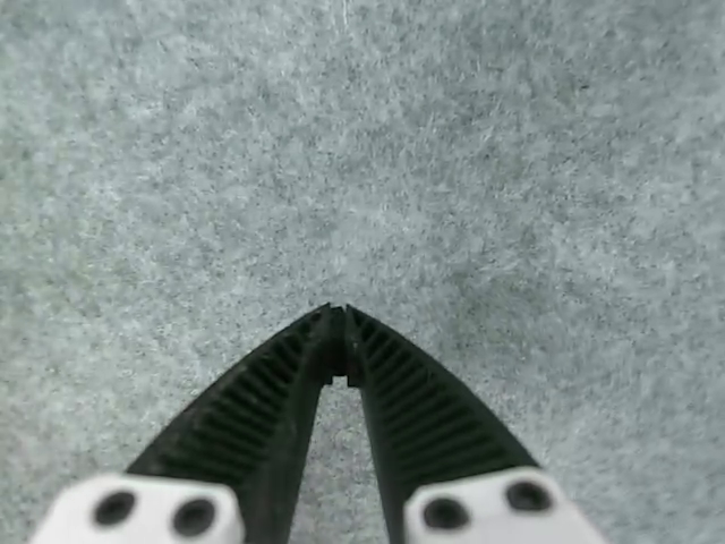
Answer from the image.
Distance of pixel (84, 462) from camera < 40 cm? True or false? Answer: true
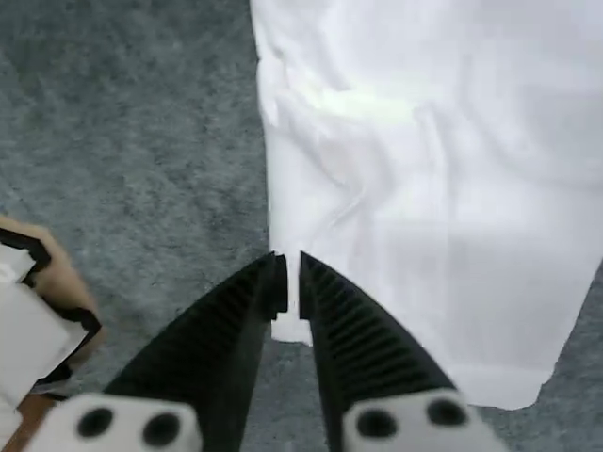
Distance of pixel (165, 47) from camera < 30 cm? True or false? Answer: true
